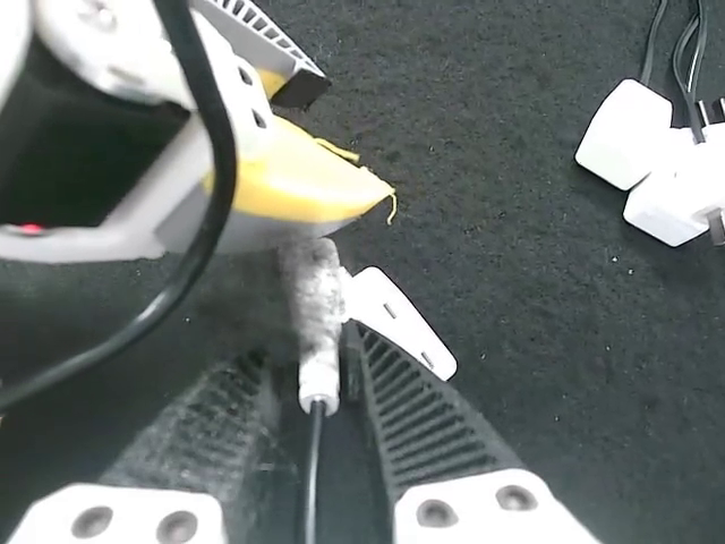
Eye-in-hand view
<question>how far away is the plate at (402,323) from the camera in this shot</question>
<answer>roughly 7.3 inches</answer>
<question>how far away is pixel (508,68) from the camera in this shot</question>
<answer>roughly 10.2 inches</answer>
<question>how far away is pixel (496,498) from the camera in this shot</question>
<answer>roughly 3.0 inches</answer>
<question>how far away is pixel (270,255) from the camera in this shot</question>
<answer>roughly 8.1 inches</answer>
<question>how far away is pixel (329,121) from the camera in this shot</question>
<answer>roughly 9.1 inches</answer>
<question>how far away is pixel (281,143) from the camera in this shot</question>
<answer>roughly 3.8 inches</answer>
